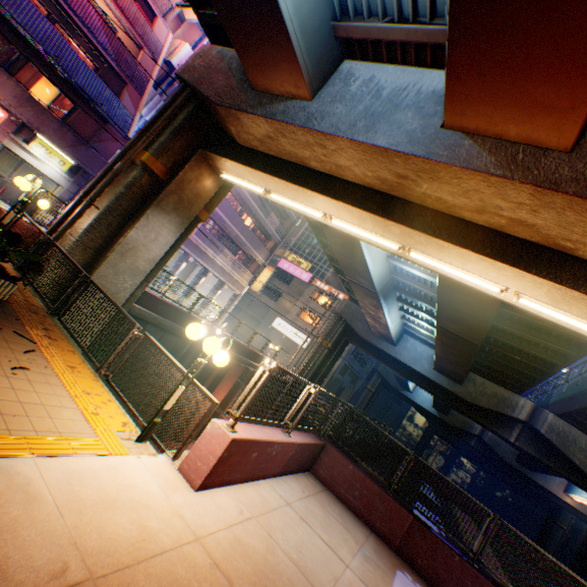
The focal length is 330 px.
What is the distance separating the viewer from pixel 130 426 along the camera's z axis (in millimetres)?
5469

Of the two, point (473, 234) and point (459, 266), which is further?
point (459, 266)

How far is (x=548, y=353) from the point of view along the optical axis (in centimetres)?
1493

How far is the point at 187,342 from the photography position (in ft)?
61.0

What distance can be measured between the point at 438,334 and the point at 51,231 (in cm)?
1692

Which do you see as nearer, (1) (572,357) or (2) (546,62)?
(2) (546,62)

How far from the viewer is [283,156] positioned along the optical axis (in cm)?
928

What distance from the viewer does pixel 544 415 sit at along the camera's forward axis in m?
20.9

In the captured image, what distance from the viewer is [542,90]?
456 cm

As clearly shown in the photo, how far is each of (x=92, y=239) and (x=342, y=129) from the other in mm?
8177

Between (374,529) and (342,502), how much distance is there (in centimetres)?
101

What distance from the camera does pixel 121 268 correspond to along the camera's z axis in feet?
36.0

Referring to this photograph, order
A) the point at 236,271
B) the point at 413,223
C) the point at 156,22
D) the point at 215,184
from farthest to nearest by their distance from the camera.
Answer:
the point at 236,271 > the point at 156,22 > the point at 215,184 > the point at 413,223

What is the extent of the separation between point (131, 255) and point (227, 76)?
632cm

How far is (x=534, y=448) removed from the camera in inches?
849

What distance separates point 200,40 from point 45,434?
118 feet

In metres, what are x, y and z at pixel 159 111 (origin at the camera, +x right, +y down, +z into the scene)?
(-4.39, -5.98, 10.86)

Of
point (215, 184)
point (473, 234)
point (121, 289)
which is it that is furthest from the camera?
point (215, 184)

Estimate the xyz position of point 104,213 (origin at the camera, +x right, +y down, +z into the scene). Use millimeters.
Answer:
(-5817, -2486, 10288)

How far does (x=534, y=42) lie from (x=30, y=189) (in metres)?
12.3

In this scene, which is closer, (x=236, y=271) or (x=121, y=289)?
(x=121, y=289)

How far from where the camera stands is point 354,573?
5.79m

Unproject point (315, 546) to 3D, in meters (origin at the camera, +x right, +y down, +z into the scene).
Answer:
(0.41, 4.49, 5.77)
